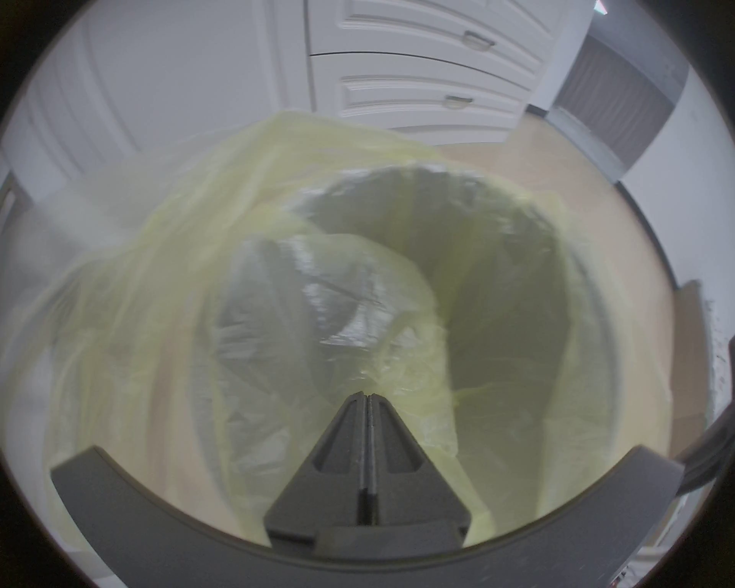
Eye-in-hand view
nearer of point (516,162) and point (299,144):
point (299,144)
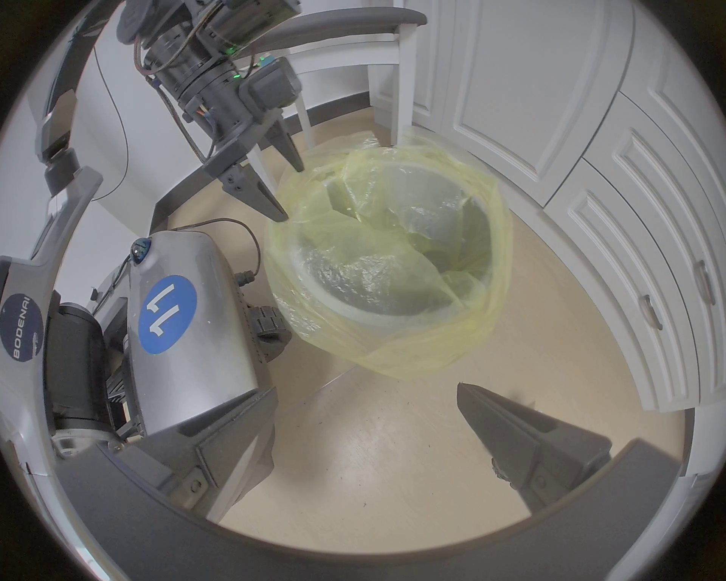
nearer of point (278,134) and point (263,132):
point (263,132)
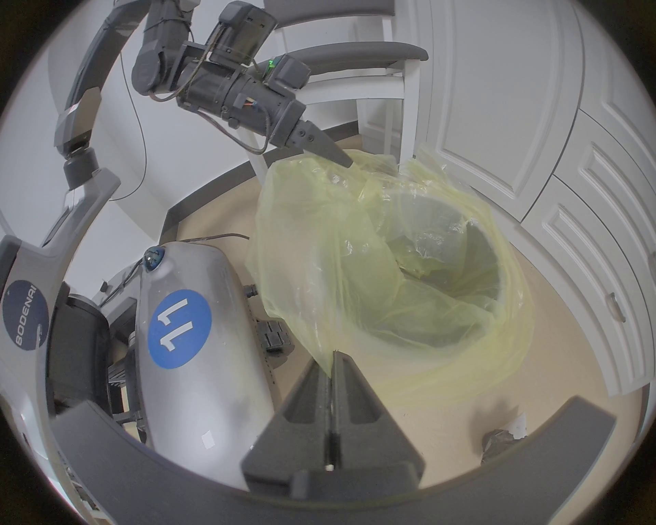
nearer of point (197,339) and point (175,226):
point (197,339)
